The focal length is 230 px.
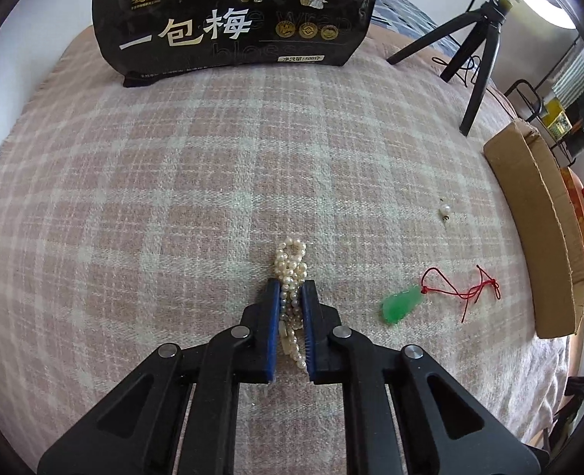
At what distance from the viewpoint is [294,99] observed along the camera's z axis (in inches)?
6.34

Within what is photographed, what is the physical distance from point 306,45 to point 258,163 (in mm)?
131

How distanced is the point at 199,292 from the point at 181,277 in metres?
0.013

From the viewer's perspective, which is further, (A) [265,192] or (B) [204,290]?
(A) [265,192]

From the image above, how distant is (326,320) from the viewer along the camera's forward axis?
0.292 ft

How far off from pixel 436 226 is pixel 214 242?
0.493 feet

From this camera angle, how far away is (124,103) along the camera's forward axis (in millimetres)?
136

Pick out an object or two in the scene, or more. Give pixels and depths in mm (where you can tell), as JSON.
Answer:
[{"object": "bunched pearl necklace", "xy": [292, 261]}, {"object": "woven pink-and-cream plaid blanket", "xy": [173, 215], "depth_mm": 120}]

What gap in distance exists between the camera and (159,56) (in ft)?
0.417

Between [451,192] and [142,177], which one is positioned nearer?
[142,177]

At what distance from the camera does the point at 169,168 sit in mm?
127

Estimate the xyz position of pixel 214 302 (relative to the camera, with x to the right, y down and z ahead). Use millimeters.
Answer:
(-39, 33, 111)

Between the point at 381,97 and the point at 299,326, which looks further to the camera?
the point at 381,97

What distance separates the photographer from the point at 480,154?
195 millimetres

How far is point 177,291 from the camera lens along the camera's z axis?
10.9 centimetres

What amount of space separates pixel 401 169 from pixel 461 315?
4.69 inches

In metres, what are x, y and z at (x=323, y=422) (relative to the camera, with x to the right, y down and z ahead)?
(0.018, 0.104, 0.101)

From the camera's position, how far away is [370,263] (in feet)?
0.434
